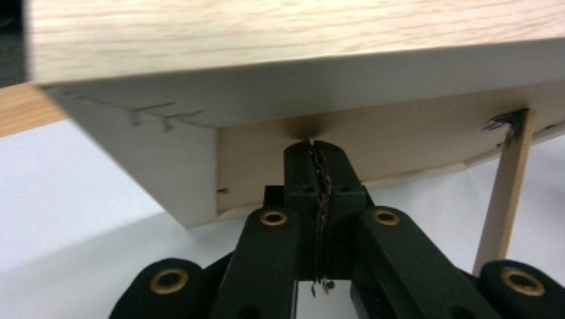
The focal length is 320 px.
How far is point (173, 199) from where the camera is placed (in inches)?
5.99

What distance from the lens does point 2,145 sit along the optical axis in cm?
25.6

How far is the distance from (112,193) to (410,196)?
23.6 cm

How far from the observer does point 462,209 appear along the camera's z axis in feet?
0.848

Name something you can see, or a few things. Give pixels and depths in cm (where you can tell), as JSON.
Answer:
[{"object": "top board", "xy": [301, 28], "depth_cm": 7.4}, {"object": "thin wooden strip", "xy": [509, 195]}]

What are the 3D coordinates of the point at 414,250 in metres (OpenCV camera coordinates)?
(0.026, 0.018, 0.062)

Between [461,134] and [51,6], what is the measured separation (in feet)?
0.641

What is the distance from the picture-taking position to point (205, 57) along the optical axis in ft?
0.223

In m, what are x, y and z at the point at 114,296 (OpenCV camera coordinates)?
(-0.104, 0.085, 0.194)

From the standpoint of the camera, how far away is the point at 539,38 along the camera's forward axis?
0.278ft

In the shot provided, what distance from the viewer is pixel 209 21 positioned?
71 mm

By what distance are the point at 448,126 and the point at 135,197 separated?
0.710 feet

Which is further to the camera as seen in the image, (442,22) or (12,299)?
(12,299)

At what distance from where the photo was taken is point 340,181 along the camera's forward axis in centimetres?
8.4

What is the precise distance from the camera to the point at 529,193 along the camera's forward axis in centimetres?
27.6

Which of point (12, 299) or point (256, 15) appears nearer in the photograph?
point (256, 15)

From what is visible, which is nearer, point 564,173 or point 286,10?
point 286,10

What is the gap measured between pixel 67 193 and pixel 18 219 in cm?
3.3
